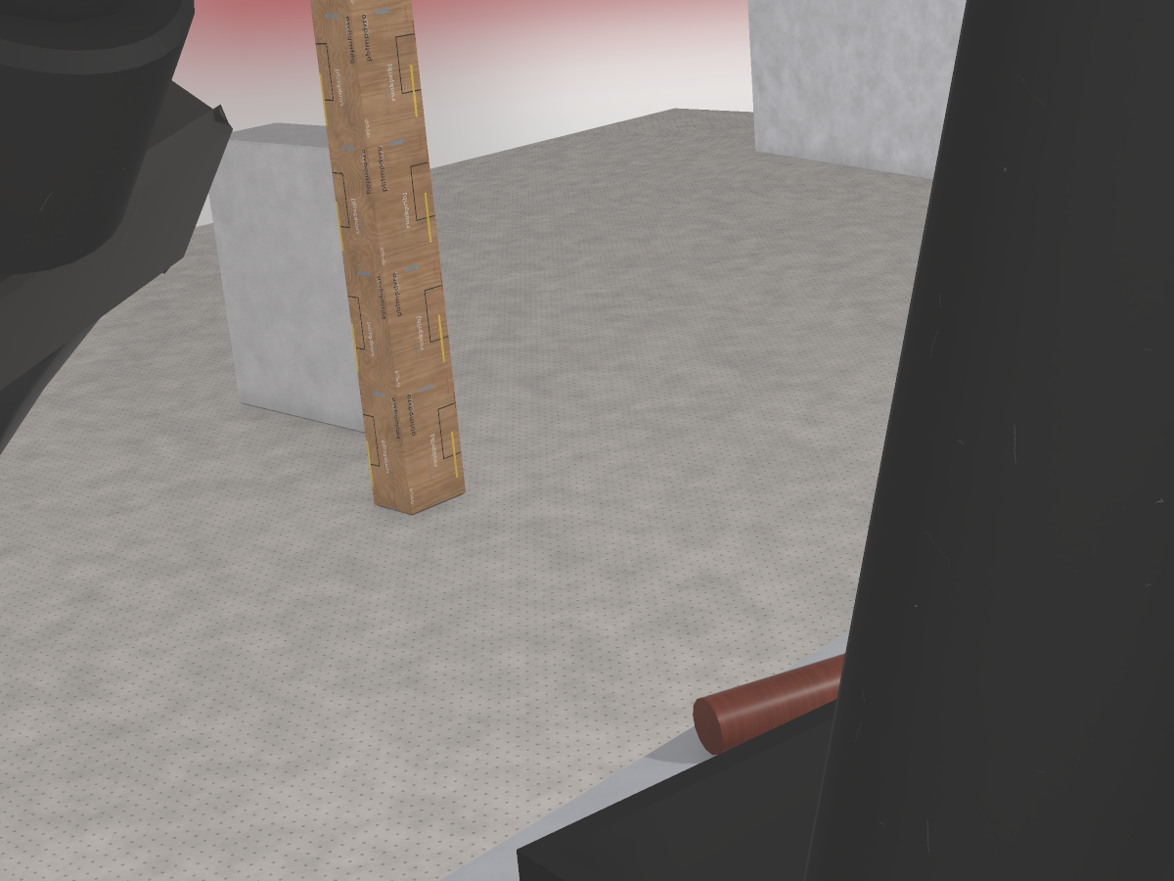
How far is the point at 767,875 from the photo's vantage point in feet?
1.759

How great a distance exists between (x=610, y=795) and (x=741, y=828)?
0.228 meters

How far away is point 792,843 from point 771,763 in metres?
0.030

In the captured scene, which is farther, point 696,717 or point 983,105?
point 696,717

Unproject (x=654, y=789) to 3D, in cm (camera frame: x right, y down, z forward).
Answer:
(1.9, 9.7, 50.9)

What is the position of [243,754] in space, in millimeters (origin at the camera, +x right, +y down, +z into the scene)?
(-400, 364, 2123)

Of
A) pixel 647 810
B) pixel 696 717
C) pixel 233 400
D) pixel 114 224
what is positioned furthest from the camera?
pixel 233 400

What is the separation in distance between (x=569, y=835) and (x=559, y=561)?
211.9 centimetres

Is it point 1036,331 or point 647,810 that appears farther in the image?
point 647,810

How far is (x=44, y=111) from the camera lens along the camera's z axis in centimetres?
33.0

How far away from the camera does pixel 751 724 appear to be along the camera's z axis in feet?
2.509

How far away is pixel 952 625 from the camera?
0.200 meters

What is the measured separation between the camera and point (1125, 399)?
18.0 centimetres

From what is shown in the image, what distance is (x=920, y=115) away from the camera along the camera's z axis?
5015 millimetres

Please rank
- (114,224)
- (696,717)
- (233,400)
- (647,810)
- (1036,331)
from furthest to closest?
1. (233,400)
2. (696,717)
3. (647,810)
4. (114,224)
5. (1036,331)

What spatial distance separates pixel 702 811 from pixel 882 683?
0.312m

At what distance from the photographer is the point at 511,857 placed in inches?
27.90

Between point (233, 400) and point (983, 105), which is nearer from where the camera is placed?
point (983, 105)

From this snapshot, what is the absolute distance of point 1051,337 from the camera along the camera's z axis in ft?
0.593

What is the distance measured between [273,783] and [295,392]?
1.407 metres

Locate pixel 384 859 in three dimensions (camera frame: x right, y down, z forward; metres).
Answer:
(-0.207, 0.430, 1.874)

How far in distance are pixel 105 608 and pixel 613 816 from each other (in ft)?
7.215

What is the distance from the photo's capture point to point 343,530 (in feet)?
9.188
